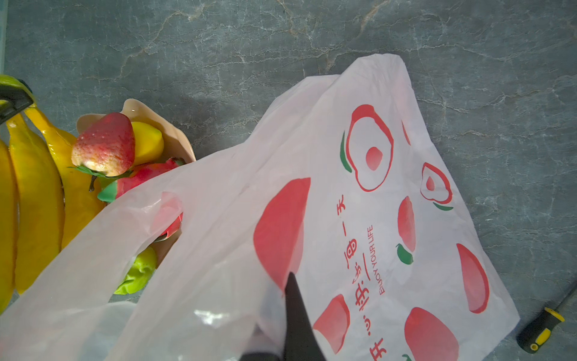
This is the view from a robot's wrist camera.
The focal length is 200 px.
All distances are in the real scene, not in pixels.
Give me the direct distance from the point at x=54, y=192 to the point at x=468, y=299. 49.5 cm
Please compare the point at x=363, y=236 and the point at x=246, y=344 and say which is nearer to the camera. the point at x=246, y=344
please estimate depth for the point at x=396, y=17 28.2 cm
What's nearer the camera in this picture, the point at x=46, y=230 or the point at x=97, y=52? the point at x=46, y=230
